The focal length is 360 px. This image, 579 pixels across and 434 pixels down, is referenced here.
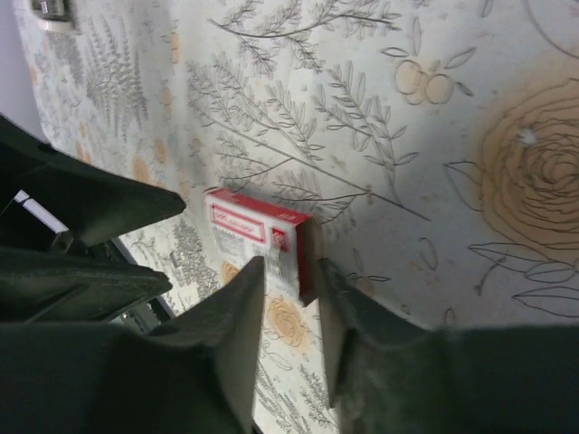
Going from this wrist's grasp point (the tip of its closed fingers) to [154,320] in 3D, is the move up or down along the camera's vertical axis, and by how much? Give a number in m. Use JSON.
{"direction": "down", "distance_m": 0.089}

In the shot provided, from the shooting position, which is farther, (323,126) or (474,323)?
(323,126)

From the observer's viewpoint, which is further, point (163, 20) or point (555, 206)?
point (163, 20)

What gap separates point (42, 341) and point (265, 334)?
182mm

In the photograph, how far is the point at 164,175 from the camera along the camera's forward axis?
0.259m

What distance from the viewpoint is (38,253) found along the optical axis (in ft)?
0.501

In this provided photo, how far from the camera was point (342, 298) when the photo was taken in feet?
0.314

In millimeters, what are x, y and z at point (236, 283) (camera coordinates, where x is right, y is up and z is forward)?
(-17, -19, 110)

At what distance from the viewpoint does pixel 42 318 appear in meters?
0.164

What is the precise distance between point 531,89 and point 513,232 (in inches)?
1.40

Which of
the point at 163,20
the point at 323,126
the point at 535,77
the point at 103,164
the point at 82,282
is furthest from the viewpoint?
the point at 103,164

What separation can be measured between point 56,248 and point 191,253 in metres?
0.084

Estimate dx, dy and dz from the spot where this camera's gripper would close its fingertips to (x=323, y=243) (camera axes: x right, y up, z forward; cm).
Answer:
(1.4, 0.9, 0.0)

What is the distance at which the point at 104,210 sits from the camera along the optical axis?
0.687 feet

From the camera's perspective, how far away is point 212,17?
0.166m

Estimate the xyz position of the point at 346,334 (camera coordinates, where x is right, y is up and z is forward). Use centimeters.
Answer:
(1.1, -2.3, 7.1)

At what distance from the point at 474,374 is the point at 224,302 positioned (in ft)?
0.233

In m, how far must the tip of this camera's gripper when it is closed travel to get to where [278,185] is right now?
0.037

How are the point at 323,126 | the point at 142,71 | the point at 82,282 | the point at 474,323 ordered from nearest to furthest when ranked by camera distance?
the point at 474,323
the point at 323,126
the point at 82,282
the point at 142,71

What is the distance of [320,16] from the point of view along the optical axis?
0.120 m

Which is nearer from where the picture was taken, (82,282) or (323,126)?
(323,126)

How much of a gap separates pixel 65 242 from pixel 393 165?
20.9 cm

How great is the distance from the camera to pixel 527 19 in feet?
0.258

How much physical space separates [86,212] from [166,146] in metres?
0.068

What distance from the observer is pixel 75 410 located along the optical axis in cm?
2.9

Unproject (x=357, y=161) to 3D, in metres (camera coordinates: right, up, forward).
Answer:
(0.023, 0.021, 0.125)

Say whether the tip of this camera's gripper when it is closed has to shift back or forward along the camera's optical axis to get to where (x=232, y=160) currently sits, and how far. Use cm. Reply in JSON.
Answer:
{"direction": "forward", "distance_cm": 3.5}
